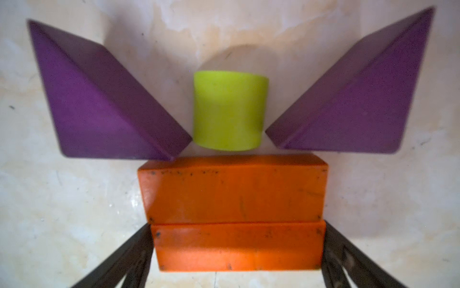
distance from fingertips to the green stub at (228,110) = 6.9 centimeters
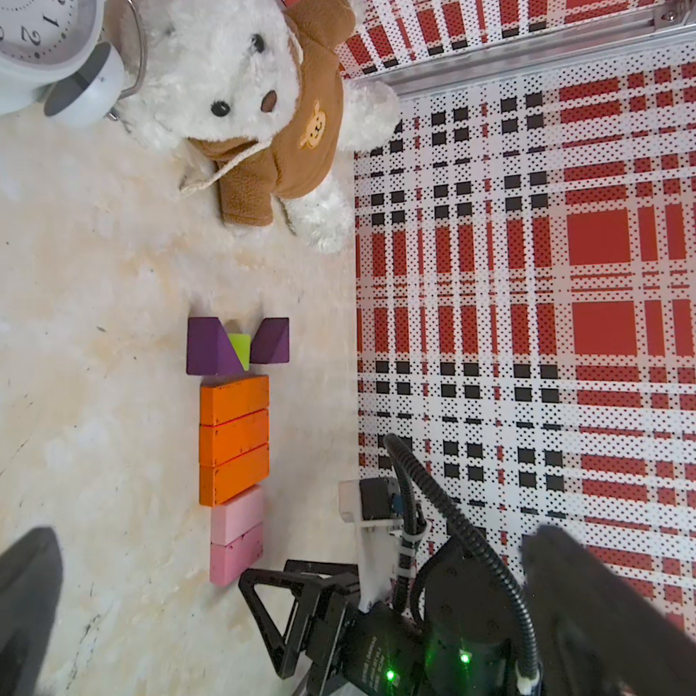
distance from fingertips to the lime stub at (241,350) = 31.7 centimeters
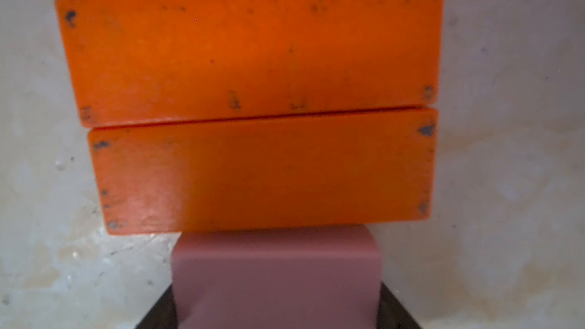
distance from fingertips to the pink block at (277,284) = 2.1 centimeters
